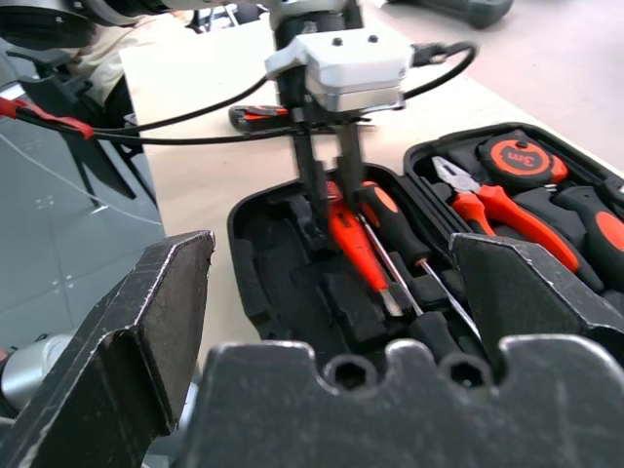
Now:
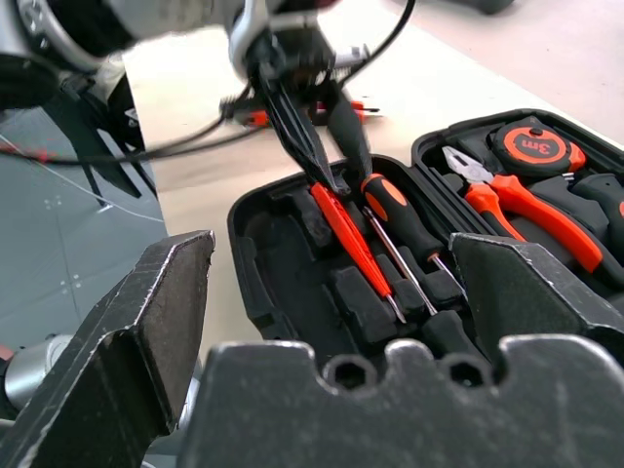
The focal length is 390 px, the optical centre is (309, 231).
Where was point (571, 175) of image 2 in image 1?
[554, 187]
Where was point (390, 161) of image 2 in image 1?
[383, 170]
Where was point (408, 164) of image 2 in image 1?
[399, 173]
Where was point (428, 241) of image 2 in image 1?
[417, 246]
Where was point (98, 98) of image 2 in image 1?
[95, 101]
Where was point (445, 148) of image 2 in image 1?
[435, 158]
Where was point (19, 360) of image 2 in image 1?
[15, 360]
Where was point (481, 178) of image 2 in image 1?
[468, 188]
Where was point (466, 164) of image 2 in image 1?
[455, 174]
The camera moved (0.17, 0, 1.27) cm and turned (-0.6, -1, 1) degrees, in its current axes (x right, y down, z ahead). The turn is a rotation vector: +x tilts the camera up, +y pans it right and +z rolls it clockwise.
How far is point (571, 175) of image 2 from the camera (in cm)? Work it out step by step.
Match in image 1: (554, 187)
Lens distortion: small
Corrected for the turn = (554, 187) rotated by (0.6, 1, -1) degrees = (563, 178)
Parallax in x = 563 - 571 = -8 px, too small to triangulate
Depth ≈ 28.1 cm
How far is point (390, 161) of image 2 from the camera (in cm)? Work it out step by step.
Match in image 1: (383, 170)
Lens distortion: small
Corrected for the turn = (383, 170) rotated by (0.6, 1, -1) degrees = (389, 164)
Parallax in y = 164 - 161 = 3 px, too small to triangulate
Depth ≈ 29.4 cm
